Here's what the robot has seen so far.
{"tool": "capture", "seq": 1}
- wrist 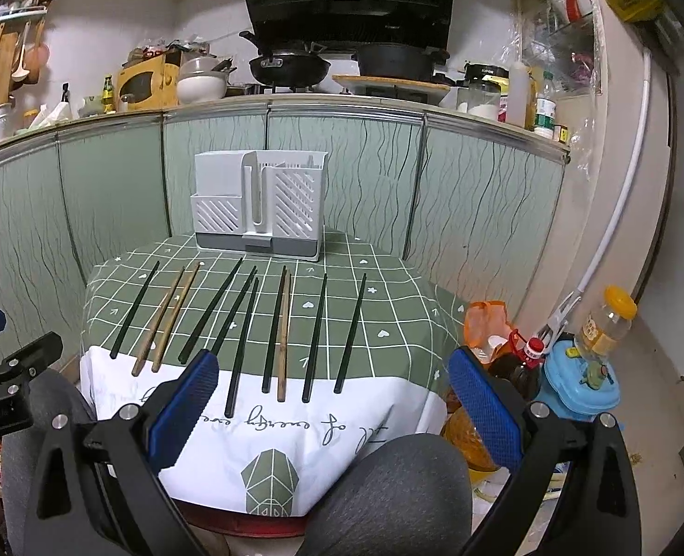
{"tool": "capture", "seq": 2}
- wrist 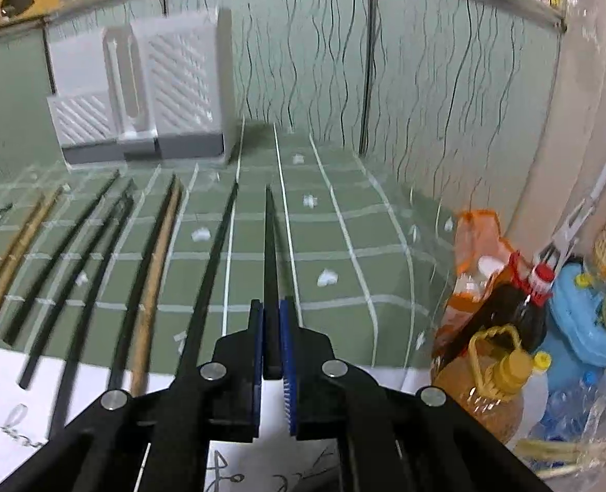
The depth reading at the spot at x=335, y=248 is 25.4 cm.
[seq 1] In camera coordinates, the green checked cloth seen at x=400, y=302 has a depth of 41.6 cm.
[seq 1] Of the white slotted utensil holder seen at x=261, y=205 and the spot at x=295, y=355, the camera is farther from the white slotted utensil holder seen at x=261, y=205.
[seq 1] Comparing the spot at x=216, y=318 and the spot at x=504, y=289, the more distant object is the spot at x=504, y=289.
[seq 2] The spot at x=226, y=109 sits 32.2 cm from the camera.
